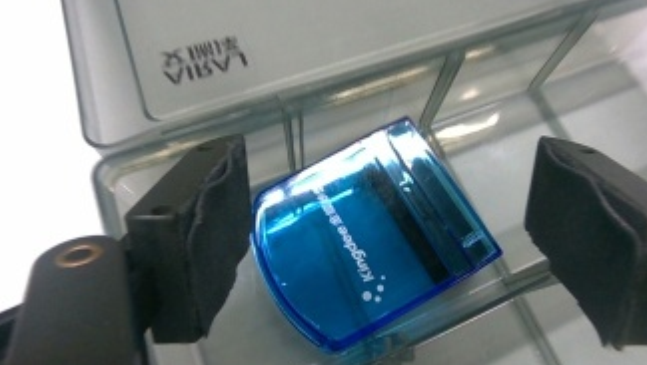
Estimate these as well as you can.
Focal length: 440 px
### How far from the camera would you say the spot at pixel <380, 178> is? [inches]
5in

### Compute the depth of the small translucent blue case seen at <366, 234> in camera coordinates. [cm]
12cm

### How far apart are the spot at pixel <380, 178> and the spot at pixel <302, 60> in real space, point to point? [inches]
3in

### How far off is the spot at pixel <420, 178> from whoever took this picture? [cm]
12cm

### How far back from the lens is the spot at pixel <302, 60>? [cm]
17cm

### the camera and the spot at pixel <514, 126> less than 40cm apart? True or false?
true

